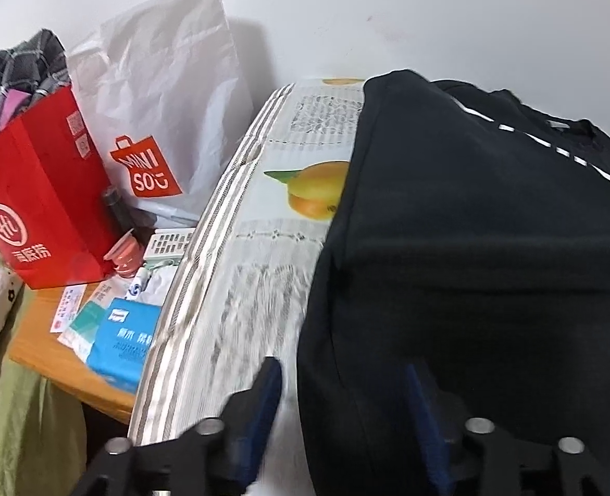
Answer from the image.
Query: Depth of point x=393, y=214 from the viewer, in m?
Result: 0.169 m
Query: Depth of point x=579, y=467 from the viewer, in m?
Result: 0.040 m
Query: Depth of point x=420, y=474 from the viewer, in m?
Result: 0.091 m
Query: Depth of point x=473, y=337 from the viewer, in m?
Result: 0.131 m
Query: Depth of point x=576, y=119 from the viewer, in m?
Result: 0.342 m
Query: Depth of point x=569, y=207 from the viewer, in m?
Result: 0.177 m
